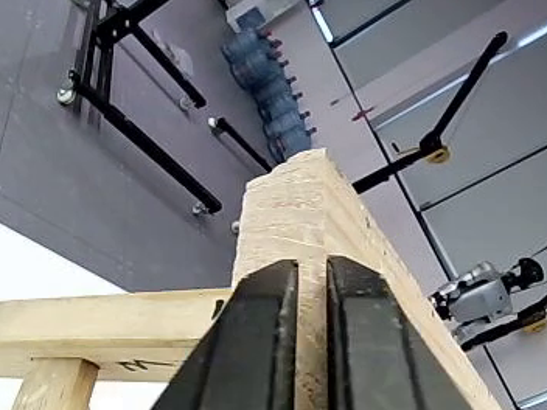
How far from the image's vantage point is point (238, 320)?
0.242 ft

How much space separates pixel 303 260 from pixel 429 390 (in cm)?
5.1

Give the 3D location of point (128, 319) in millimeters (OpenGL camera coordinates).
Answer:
(-49, -39, -163)

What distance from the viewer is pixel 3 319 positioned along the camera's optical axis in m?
0.192

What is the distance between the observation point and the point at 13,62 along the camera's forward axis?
188.0 centimetres

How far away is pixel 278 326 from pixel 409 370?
0.067 ft

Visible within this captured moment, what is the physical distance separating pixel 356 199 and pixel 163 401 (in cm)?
9.1

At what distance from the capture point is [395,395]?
0.199 feet

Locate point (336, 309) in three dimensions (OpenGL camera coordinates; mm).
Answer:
(10, -17, -76)

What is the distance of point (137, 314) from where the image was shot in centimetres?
16.3

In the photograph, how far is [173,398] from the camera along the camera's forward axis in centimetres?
6.8

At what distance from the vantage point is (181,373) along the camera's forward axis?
0.071m

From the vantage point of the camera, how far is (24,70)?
1914mm

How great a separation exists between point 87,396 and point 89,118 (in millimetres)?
2097

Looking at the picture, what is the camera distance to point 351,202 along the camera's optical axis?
139mm

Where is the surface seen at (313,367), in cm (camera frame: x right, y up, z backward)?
(0.7, -3.0, -8.6)
